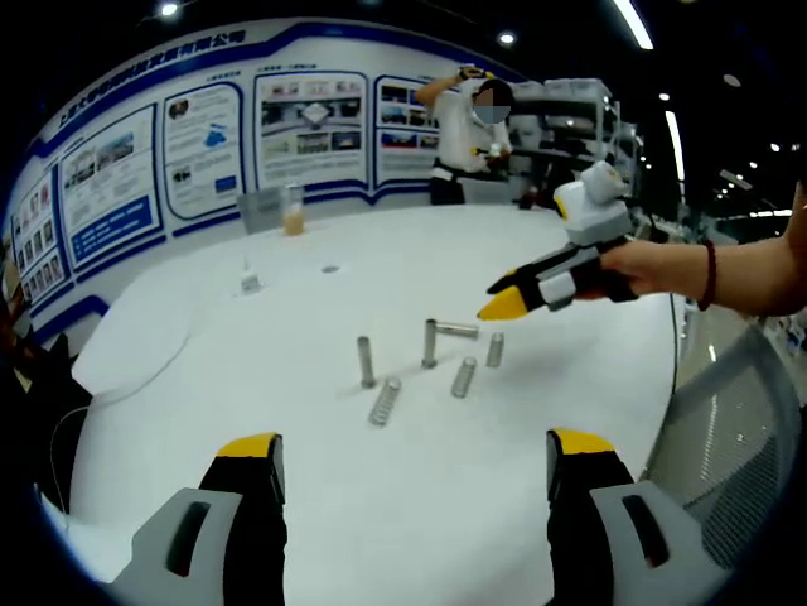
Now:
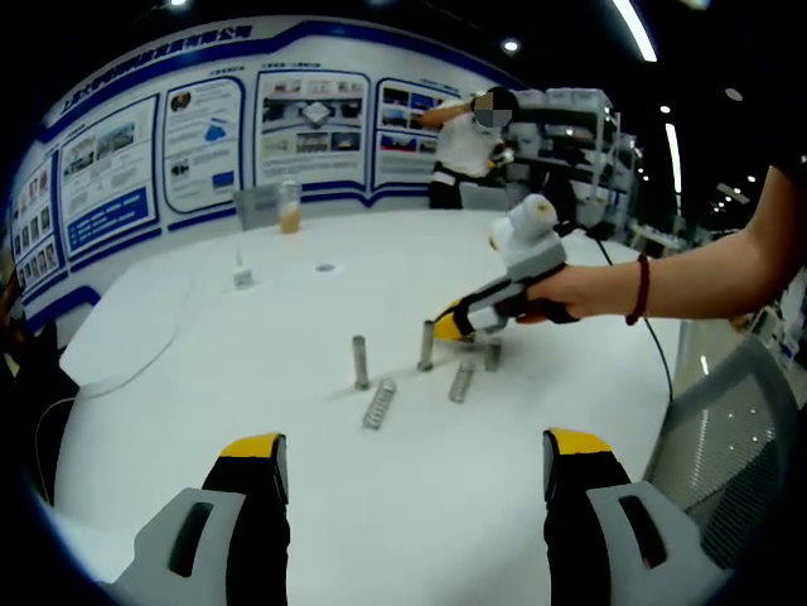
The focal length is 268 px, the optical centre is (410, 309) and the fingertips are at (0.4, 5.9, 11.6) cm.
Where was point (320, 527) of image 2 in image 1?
[323, 527]
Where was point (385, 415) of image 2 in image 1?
[391, 412]
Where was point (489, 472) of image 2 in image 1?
[492, 466]
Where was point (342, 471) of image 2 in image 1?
[349, 467]
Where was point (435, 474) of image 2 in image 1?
[439, 468]
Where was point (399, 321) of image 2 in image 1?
[402, 320]
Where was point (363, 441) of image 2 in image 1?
[369, 439]
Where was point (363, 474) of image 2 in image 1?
[370, 469]
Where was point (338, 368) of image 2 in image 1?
[343, 367]
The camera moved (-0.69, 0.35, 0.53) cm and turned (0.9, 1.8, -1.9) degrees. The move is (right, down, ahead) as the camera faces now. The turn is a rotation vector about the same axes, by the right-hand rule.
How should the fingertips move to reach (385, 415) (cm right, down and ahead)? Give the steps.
Same point in image 1: (391, 412)
Lens distortion: small
Without the rotation = (391, 412) rotated by (-0.9, -1.8, 1.9) degrees = (379, 416)
Shift in x = 379 - 385 = -6 px, too small to triangulate
Depth by eye ~ 22.9 cm
Right of the camera ~ -2.2 cm
Down from the camera ~ 9.7 cm
From the fingertips = (right, down, depth) - fingertips = (-2.2, 9.7, 22.9) - (0.4, 5.9, 11.6) = (-2.6, 3.8, 11.3) cm
Would closing now pinch that exact spot? no
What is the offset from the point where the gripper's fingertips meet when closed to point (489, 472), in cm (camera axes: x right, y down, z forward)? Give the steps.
Same point in image 1: (492, 466)
Lens distortion: too large to triangulate
Depth by eye ~ 17.7 cm
Right of the camera ~ 6.3 cm
Down from the camera ~ 13.0 cm
From the fingertips = (right, down, depth) - fingertips = (6.3, 13.0, 17.7) - (0.4, 5.9, 11.6) = (5.9, 7.1, 6.1) cm
Would closing now pinch that exact spot? no
